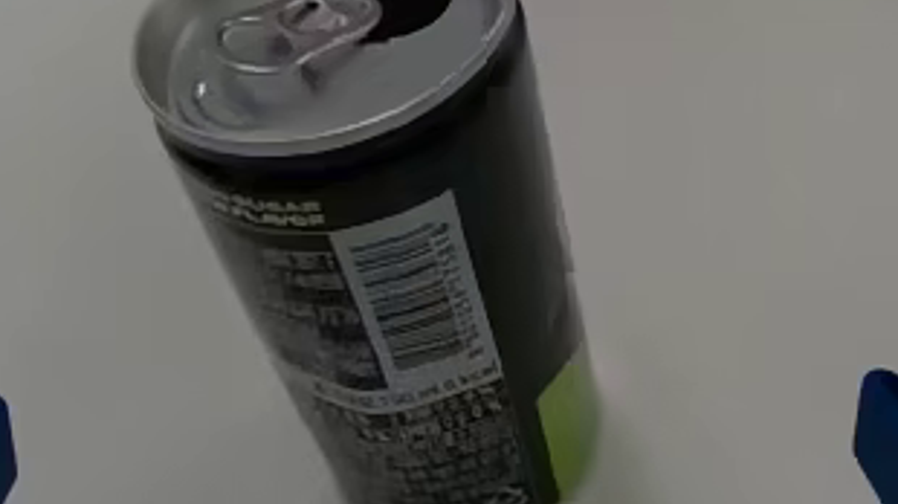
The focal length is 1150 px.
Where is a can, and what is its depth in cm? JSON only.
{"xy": [369, 140], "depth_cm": 13.4}
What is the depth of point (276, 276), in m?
0.150
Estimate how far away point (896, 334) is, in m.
0.213
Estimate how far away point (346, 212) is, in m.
0.139
